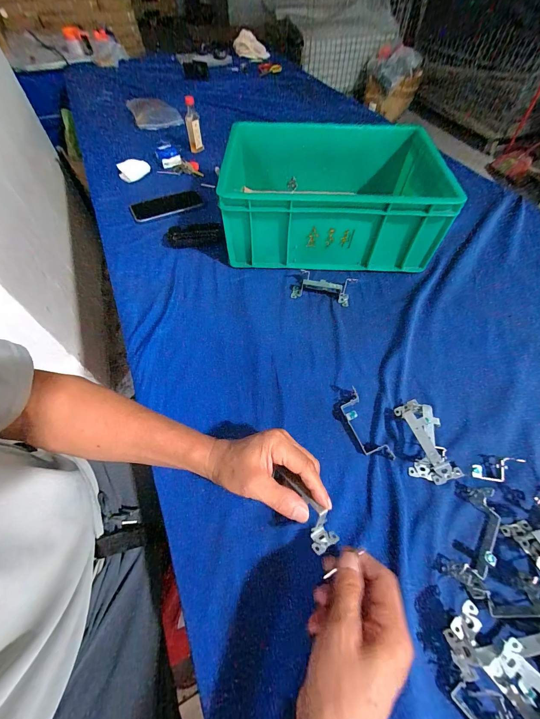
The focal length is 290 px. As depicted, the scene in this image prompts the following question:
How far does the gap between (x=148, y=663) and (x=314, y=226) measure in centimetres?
64.5

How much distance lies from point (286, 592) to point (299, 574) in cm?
2.1

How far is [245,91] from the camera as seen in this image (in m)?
1.33

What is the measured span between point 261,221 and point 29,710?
0.61 metres

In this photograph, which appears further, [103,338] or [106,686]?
[103,338]

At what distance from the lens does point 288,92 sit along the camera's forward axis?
1460mm

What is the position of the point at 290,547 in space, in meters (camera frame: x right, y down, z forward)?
(0.023, 0.214, 0.322)

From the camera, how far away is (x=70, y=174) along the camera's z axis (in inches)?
48.18

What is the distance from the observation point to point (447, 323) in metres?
0.49

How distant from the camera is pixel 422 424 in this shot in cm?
35.9

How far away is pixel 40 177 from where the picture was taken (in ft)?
3.45

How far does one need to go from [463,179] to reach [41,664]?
1113 millimetres

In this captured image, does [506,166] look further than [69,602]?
Yes

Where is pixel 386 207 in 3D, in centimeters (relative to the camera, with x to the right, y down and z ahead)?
(19.0, -24.6, 46.4)

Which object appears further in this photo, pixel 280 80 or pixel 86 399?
pixel 280 80

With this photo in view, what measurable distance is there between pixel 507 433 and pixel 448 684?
0.28 meters

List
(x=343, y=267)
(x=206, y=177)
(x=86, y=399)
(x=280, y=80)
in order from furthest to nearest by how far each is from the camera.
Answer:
(x=280, y=80) > (x=206, y=177) > (x=343, y=267) > (x=86, y=399)

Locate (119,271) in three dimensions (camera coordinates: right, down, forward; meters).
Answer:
(-0.291, -0.170, 0.558)

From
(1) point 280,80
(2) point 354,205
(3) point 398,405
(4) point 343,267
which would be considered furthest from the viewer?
(1) point 280,80

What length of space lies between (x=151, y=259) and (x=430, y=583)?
65.8 centimetres

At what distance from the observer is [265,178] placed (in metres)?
0.63

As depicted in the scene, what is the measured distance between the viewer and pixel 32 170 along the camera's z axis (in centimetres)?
101.9

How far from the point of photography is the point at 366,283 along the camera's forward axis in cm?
54.4
